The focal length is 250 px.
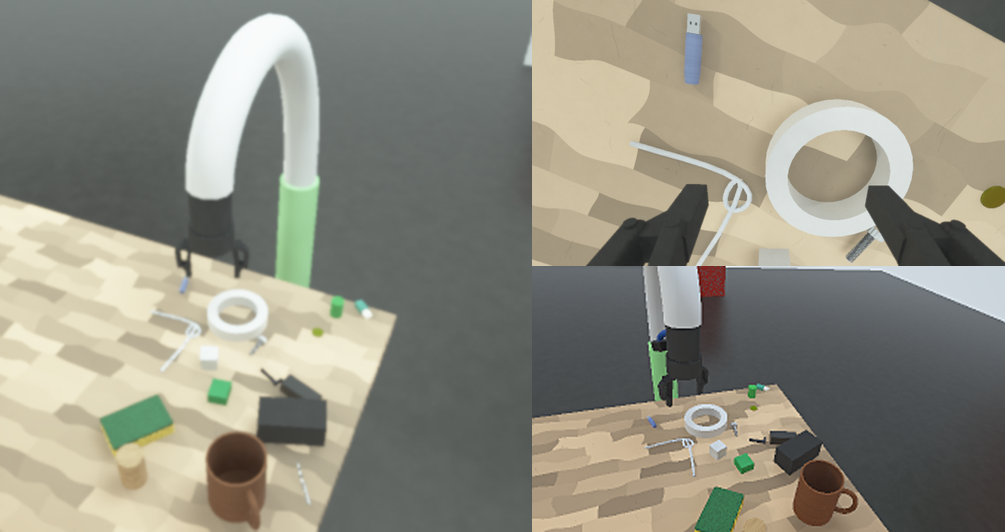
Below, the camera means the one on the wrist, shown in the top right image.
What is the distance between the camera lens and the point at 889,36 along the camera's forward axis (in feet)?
0.572

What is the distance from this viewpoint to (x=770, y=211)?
0.224 metres

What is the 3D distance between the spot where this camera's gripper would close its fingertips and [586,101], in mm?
173

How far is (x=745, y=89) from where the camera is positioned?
0.187 m

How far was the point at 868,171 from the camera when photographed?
0.210m

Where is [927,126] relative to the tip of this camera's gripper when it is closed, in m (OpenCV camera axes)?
(0.116, -0.035, 0.079)

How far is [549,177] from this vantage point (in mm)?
212

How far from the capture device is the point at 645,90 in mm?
187

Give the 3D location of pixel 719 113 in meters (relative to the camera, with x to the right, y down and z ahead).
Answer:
(-0.038, -0.015, 0.193)

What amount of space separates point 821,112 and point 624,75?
145mm

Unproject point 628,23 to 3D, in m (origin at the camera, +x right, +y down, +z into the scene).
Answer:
(-0.096, -0.075, 0.171)

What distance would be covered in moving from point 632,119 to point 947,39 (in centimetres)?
23.9

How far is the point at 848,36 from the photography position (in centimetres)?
17.4

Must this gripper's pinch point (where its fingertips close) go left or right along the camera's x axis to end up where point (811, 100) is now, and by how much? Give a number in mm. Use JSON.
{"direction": "right", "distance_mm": 24}

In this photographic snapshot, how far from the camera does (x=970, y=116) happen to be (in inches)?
7.65

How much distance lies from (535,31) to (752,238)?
233mm

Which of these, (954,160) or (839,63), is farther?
(954,160)

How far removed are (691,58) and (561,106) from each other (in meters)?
0.113

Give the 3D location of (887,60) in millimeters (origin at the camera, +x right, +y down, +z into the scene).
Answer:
(86, -52, 180)

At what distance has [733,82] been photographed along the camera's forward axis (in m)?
0.185

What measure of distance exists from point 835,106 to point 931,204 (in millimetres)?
138
